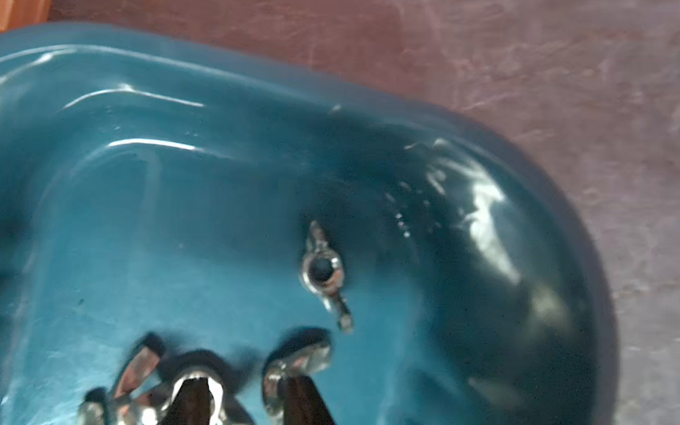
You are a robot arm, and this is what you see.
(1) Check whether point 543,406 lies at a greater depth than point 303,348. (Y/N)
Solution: N
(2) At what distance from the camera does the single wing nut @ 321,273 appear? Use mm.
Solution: 152 mm
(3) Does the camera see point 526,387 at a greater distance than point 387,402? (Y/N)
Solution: N
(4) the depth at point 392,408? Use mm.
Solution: 161 mm
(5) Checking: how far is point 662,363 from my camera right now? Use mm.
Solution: 190 mm
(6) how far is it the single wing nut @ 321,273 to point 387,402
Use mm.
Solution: 48 mm
